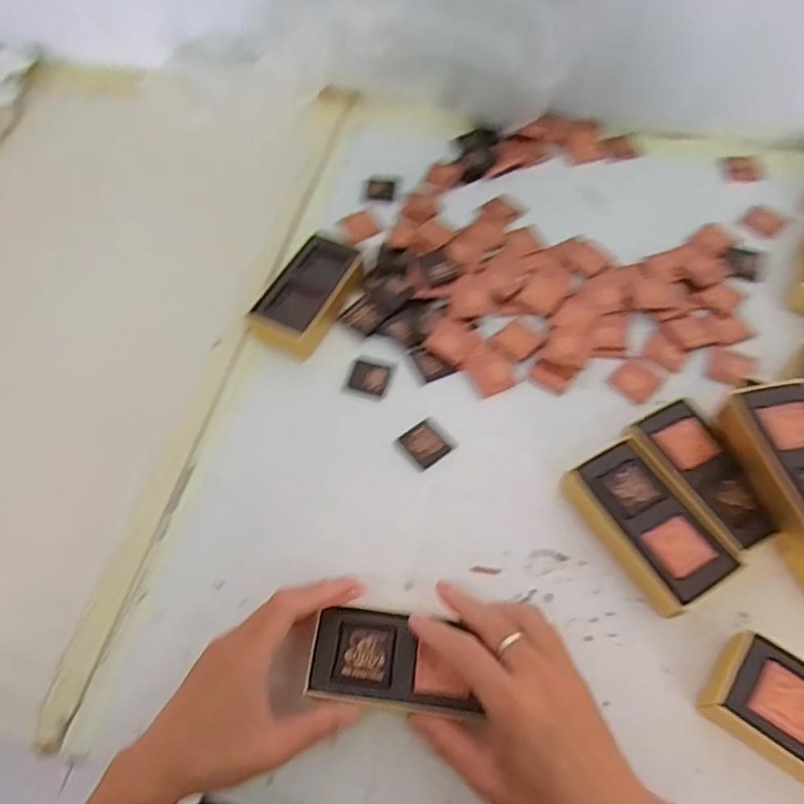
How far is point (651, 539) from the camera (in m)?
0.389
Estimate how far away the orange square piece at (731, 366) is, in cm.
47.6
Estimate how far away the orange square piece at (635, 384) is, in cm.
48.2
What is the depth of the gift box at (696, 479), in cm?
42.4
